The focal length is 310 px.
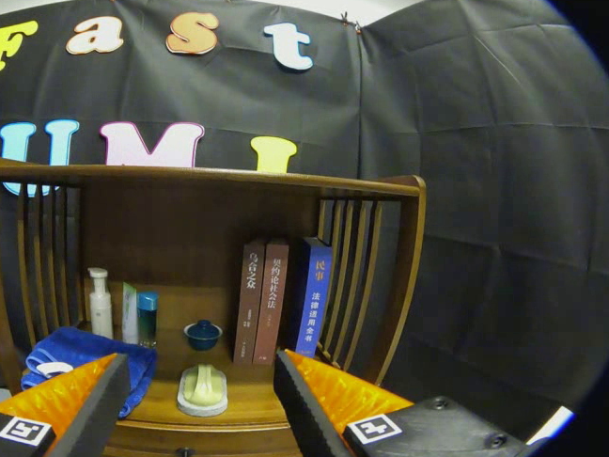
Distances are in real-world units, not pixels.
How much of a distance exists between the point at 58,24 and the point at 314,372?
4.821 ft

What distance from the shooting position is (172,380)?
0.421 metres

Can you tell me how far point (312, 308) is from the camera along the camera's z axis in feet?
1.711

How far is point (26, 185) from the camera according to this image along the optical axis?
0.990ft

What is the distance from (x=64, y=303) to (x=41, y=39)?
3.855ft

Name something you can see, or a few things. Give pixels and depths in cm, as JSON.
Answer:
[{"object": "white pump bottle", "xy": [100, 304], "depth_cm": 45.7}, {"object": "small dark blue lidded bowl", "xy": [202, 336], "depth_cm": 53.4}, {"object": "small blue-capped container", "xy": [148, 318], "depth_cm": 49.0}, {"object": "blue towel", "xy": [84, 352], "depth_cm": 34.1}, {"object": "drawer", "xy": [197, 442], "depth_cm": 29.9}, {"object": "wooden cabinet", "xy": [197, 199], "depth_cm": 61.3}]

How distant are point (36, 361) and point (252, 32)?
1.376 m

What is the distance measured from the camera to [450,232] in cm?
88.2

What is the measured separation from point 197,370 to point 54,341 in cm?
23.5

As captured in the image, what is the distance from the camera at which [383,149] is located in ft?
3.726

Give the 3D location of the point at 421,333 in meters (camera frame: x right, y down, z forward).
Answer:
(0.398, 0.364, 0.886)

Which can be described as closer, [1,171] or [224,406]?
[1,171]

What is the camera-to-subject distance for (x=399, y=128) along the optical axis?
108.1 cm

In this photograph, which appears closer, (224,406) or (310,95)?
(224,406)

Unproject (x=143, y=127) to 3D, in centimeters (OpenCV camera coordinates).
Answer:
(-50.1, -38.9, 85.4)

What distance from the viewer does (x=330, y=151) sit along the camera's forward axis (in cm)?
113.2

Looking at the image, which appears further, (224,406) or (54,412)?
(224,406)

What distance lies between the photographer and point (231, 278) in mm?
646
